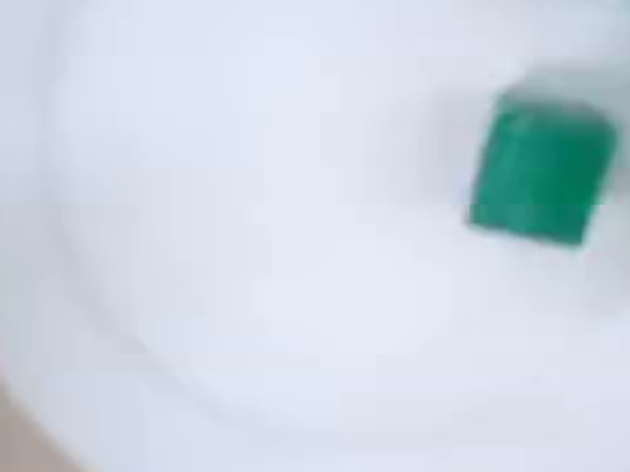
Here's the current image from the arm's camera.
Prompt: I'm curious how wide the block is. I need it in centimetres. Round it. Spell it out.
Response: two centimetres

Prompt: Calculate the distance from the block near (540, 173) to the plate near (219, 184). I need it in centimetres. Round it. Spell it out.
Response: six centimetres

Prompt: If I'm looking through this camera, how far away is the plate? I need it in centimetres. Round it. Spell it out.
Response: eighteen centimetres

